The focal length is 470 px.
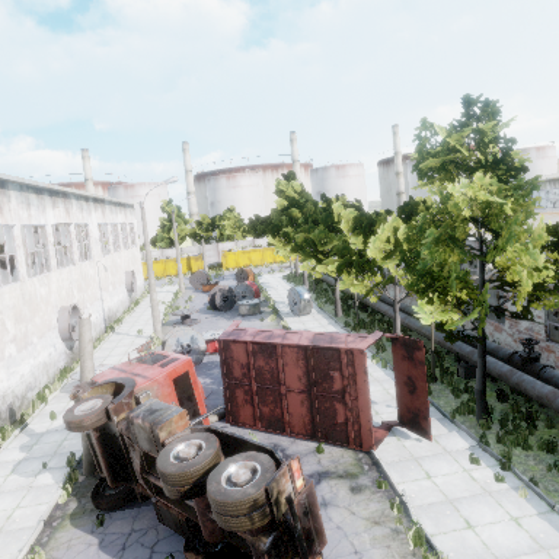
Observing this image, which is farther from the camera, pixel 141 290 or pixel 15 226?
pixel 141 290

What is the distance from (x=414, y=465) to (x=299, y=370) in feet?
13.7

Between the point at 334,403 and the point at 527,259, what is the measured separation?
22.9 feet

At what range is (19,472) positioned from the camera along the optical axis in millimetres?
15178

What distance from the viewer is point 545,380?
15306mm

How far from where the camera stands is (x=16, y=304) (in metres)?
20.4

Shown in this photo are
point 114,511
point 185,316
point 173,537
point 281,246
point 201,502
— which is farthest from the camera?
point 281,246

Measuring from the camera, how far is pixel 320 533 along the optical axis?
9140 mm

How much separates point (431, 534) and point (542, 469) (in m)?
3.99

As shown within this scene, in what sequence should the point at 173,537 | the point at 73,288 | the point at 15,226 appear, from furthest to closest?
the point at 73,288
the point at 15,226
the point at 173,537

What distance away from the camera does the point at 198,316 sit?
36597 mm

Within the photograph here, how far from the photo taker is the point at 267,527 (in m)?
8.63

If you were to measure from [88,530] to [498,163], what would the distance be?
46.8ft

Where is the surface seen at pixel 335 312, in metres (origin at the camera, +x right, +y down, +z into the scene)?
(3.77, 2.11, 31.57)

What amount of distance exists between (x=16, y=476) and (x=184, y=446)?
27.4 feet

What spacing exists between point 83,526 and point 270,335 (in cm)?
743

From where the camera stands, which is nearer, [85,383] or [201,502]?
[201,502]

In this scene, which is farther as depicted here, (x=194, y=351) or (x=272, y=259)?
(x=272, y=259)

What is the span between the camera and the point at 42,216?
957 inches

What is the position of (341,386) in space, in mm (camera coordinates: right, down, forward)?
(1844, 3141, 14128)

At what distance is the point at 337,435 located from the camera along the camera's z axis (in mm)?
14518

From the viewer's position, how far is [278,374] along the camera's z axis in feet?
50.2

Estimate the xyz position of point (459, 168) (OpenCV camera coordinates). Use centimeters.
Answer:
(537, -336, 1370)
